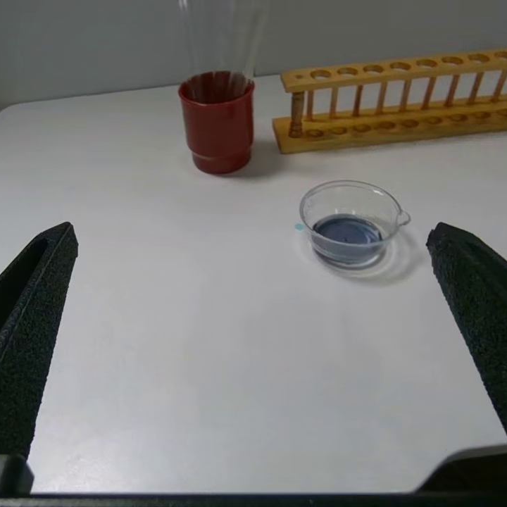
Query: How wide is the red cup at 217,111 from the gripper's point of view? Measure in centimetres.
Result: Maybe 7 centimetres.
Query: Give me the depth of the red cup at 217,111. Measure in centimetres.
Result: Roughly 46 centimetres.
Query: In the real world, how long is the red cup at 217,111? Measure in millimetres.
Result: 112 millimetres end to end.
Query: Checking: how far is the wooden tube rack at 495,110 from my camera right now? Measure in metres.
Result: I'd say 0.55 metres.
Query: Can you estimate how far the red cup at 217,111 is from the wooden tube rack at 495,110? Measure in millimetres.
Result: ~351 millimetres
